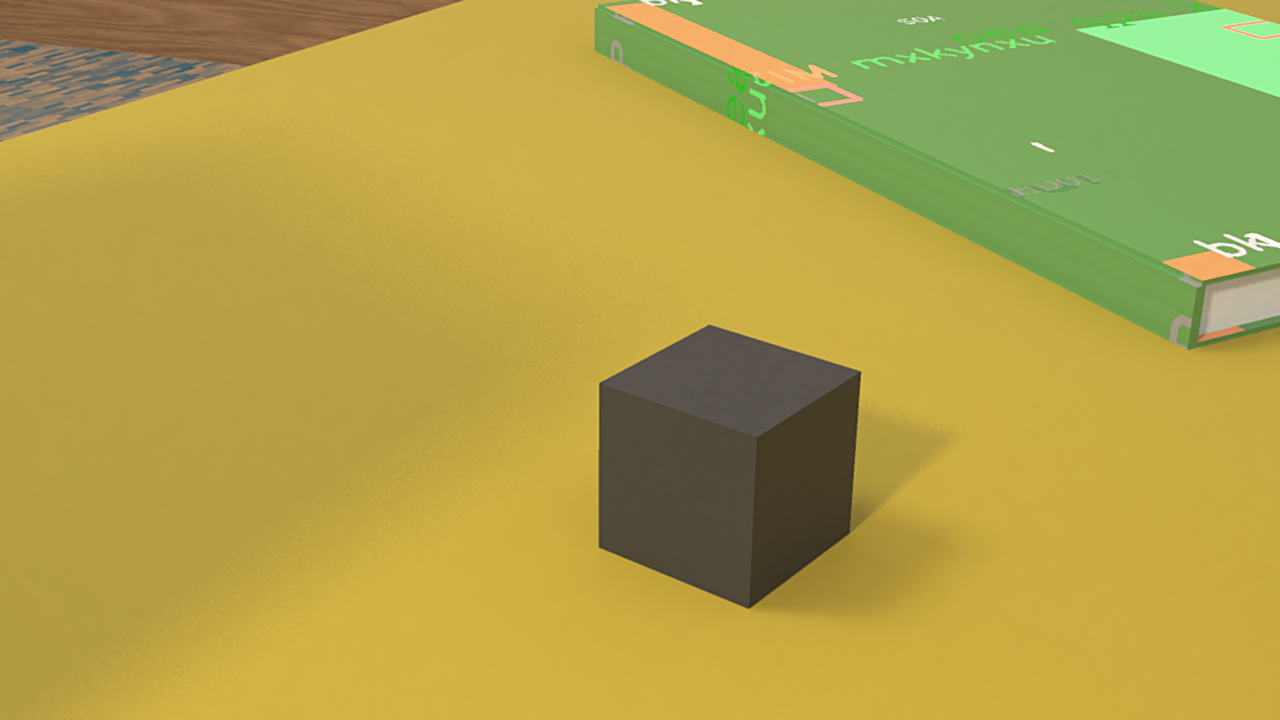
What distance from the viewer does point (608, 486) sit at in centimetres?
22.1

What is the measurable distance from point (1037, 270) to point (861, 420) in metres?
0.070

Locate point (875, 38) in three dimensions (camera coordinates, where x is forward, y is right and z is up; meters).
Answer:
(0.416, 0.055, 0.075)

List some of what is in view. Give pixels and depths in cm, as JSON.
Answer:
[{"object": "block", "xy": [727, 462], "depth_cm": 20.8}]

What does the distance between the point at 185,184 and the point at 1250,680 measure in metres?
0.229

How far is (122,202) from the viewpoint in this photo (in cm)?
34.1

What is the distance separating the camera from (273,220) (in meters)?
0.333

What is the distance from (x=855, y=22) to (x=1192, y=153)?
0.371 feet

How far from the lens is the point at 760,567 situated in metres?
0.213

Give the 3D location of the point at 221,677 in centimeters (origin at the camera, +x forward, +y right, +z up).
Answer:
(19.9, -4.7, -3.5)

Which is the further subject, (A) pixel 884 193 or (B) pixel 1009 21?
(B) pixel 1009 21

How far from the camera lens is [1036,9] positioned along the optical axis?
0.445 metres

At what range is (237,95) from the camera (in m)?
0.408

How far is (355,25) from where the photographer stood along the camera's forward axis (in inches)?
121.04

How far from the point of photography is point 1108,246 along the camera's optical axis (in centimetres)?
29.6

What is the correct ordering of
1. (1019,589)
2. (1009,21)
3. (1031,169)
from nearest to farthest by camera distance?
(1019,589) → (1031,169) → (1009,21)

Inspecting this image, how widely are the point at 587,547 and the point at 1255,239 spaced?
138 millimetres

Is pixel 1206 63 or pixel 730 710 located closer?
pixel 730 710
